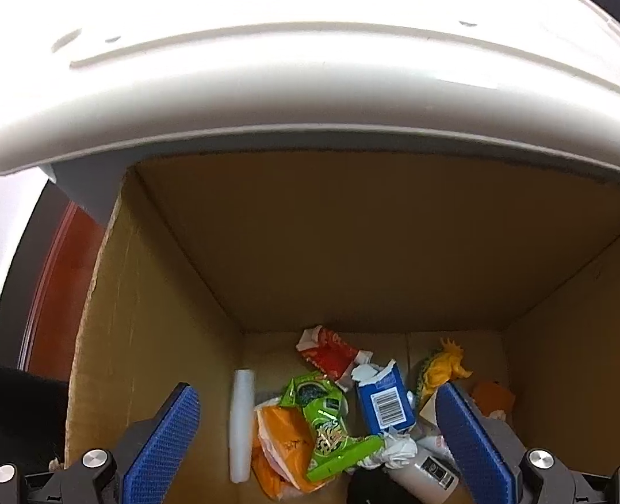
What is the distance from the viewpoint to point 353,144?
164 mm

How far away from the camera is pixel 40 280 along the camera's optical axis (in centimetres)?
47.7

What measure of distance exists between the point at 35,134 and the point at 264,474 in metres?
0.372

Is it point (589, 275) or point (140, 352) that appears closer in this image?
point (140, 352)

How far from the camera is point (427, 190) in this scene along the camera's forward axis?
190mm

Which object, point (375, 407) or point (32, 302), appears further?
point (32, 302)

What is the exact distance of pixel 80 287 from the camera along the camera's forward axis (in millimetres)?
488

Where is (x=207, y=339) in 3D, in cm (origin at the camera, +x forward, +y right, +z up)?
(29.7, -9.2, -7.6)

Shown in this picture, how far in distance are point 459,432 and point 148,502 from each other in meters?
0.088

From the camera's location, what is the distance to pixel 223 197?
0.200 metres

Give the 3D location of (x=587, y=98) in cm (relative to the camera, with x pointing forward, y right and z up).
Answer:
(12.6, 13.9, 8.5)

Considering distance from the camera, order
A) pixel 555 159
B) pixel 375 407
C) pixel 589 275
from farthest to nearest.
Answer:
pixel 375 407 > pixel 589 275 > pixel 555 159

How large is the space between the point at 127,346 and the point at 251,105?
132 mm

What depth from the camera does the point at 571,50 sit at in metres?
0.175

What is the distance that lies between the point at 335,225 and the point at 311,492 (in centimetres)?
30.6

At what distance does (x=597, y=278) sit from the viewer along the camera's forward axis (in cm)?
23.6

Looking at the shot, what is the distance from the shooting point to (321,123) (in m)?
0.133

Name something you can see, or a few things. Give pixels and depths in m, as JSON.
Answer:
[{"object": "white lid", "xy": [328, 77], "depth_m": 0.125}]
